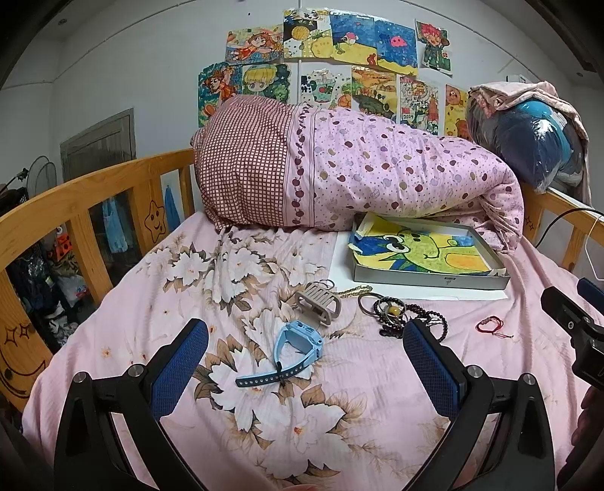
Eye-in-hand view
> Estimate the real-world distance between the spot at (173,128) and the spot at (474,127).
approximately 149.3 centimeters
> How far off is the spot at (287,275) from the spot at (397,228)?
approximately 34.0 centimeters
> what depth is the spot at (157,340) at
approximately 25.4 centimeters
